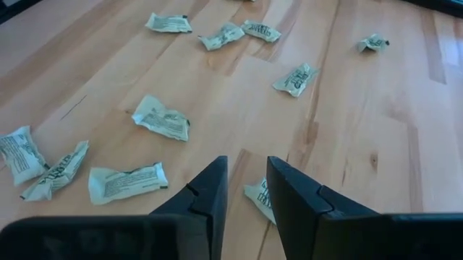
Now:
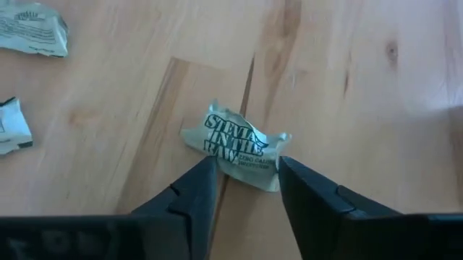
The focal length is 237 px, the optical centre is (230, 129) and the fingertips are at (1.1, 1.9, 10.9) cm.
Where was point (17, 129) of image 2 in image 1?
[162, 178]
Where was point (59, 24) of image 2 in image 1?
[186, 123]
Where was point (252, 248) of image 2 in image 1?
out of view
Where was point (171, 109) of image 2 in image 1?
[240, 177]
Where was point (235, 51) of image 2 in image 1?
[278, 149]
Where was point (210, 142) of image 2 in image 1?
[263, 195]
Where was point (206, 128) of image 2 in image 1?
[262, 188]
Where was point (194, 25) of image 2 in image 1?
[255, 131]
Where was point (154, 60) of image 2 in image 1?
[232, 149]
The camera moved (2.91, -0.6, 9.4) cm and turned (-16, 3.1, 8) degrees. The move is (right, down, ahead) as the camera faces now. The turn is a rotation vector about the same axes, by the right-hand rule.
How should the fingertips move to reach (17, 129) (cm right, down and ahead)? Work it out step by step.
Match in image 1: (162, 178)
Lens distortion: small
Corrected for the turn = (162, 178) rotated by (16, -3.1, -8) degrees = (153, 121)
Shift in x = 153 - 17 = 136 px
Pixels from centre = 153 - 230 = -77 px
Depth = (focal length * move right - pixels from centre * move ahead) / shift = (237 * 2.91 - (-77) * 9.4) / 136 = (689.67 - (-723.8)) / 136 = 1413.47 / 136 = 10.4 cm
Right of the camera ≈ -9.5 cm
Down from the camera ≈ 0.0 cm
From the fingertips = (right, down, depth) - fingertips = (-9.5, 0.0, 10.4) - (1.1, 1.9, 10.9) = (-10.6, -1.9, -0.5) cm
Between the fingers? no
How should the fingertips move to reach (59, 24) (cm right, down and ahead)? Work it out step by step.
Match in image 1: (186, 123)
Lens distortion: small
Corrected for the turn = (186, 123) rotated by (16, -3.1, -8) degrees = (165, 62)
Shift in x = 165 - 59 = 106 px
Pixels from centre = 165 - 230 = -65 px
Depth = (focal length * move right - pixels from centre * move ahead) / shift = (237 * 2.91 - (-65) * 9.4) / 106 = (689.67 - (-611)) / 106 = 1300.67 / 106 = 12.3 cm
Right of the camera ≈ -9.0 cm
Down from the camera ≈ -5.6 cm
From the fingertips = (right, down, depth) - fingertips = (-9.0, -5.6, 12.3) - (1.1, 1.9, 10.9) = (-10.1, -7.5, 1.4) cm
Between the fingers? no
